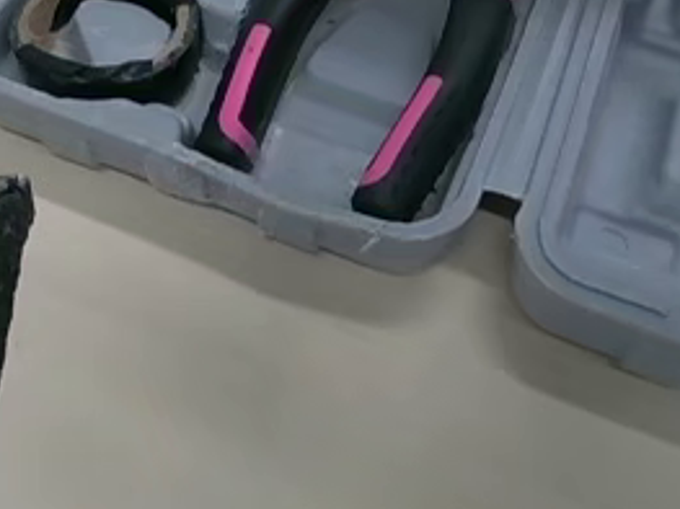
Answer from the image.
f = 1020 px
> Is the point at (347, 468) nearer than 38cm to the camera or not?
Yes.
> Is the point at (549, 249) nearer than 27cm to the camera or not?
Yes.
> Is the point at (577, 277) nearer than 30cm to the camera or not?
Yes.
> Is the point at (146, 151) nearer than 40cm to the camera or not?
Yes.
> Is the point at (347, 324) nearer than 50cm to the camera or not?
Yes.
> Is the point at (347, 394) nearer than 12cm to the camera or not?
No.
